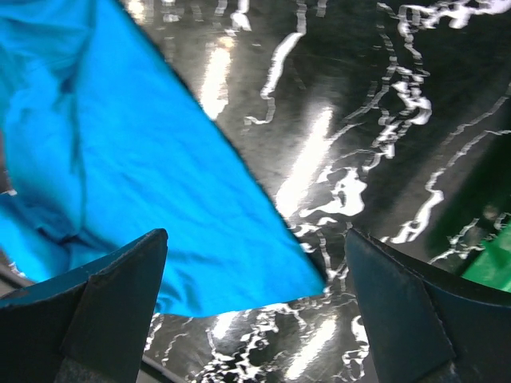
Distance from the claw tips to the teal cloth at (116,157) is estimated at 20.6 centimetres.
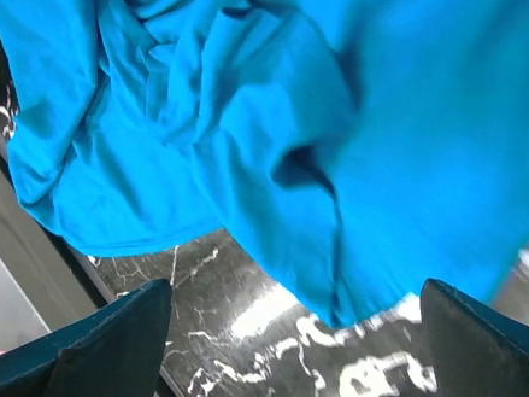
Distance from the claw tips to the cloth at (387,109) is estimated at 9.9 centimetres.
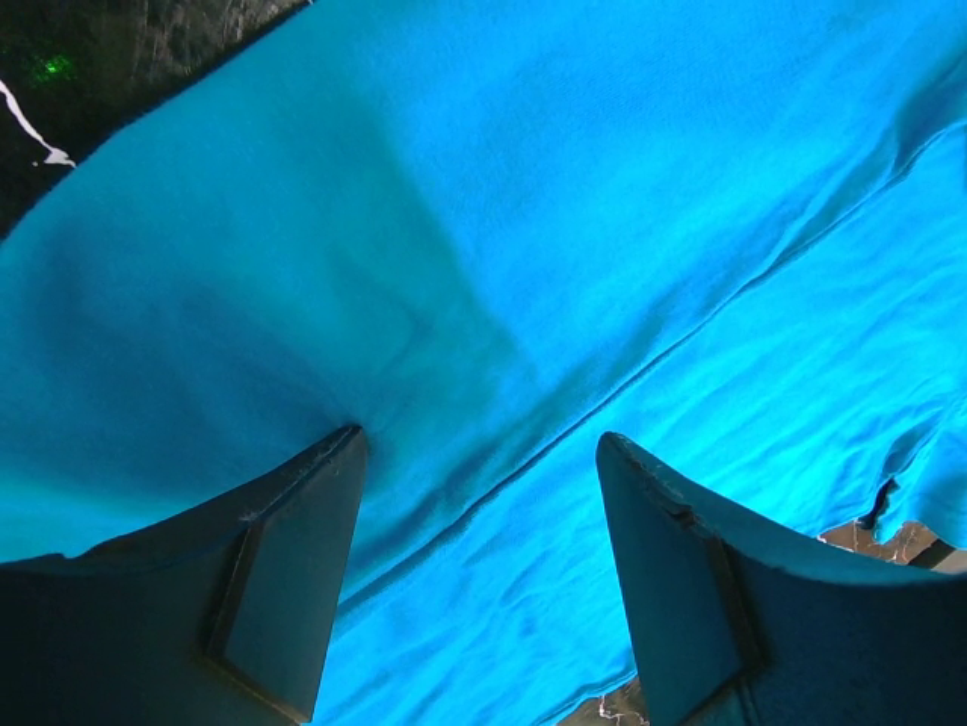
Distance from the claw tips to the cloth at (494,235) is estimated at 5.2 centimetres.
